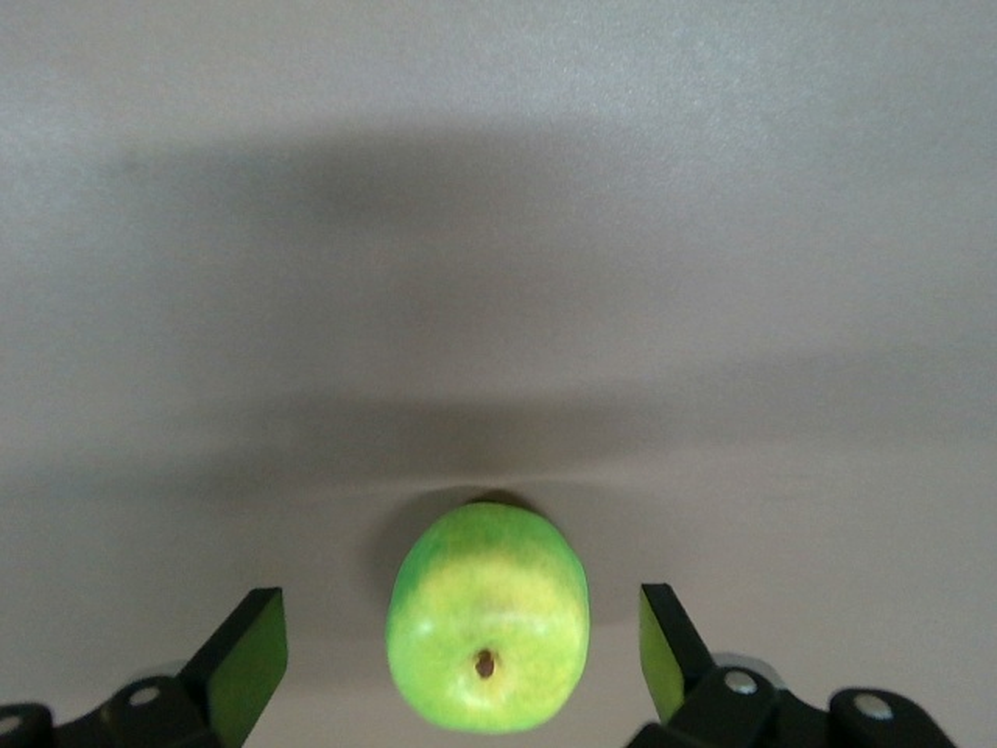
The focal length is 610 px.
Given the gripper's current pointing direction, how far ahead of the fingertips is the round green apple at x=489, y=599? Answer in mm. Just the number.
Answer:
38
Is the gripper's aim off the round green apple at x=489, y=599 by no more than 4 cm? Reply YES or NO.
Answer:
YES.
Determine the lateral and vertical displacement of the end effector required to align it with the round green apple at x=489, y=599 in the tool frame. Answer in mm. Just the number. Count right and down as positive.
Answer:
[7, 20]
